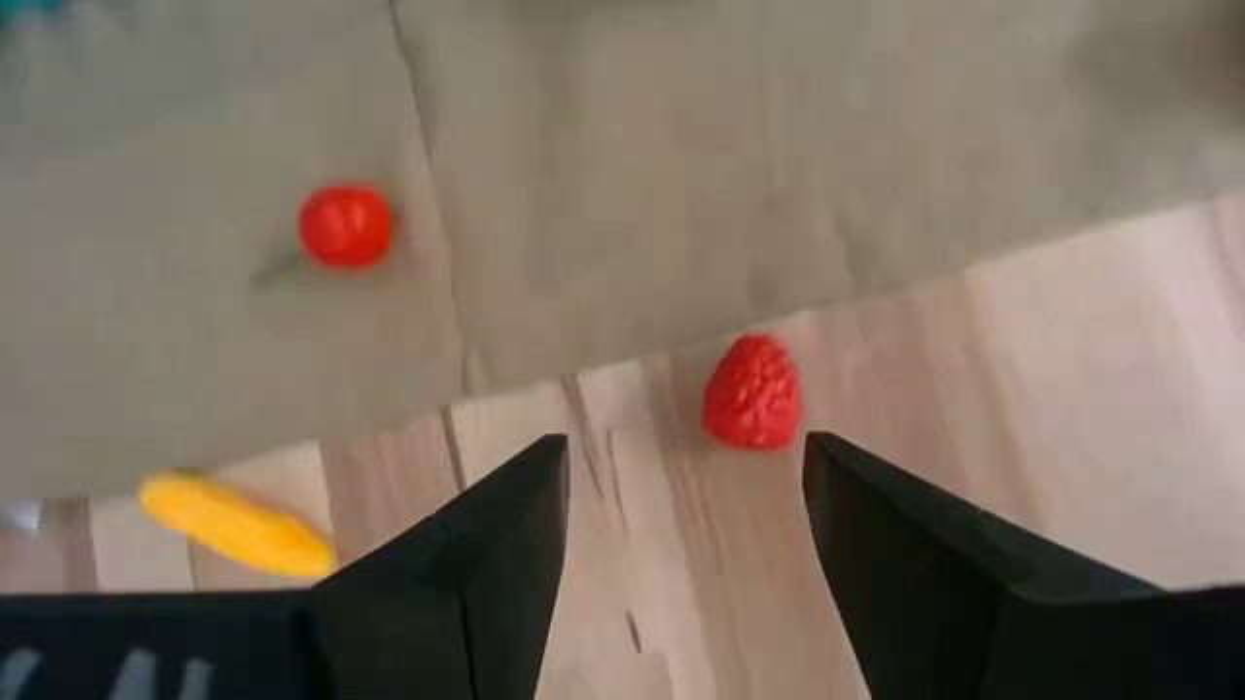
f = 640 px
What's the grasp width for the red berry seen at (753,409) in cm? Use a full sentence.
A grasp on the red berry seen at (753,409) requires a jaw opening of about 2.1 cm.

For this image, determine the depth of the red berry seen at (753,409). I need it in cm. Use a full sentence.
The red berry seen at (753,409) is at a depth of 14.5 cm.

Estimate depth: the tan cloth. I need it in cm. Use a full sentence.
From where the picture was taken, the tan cloth is about 16.9 cm away.

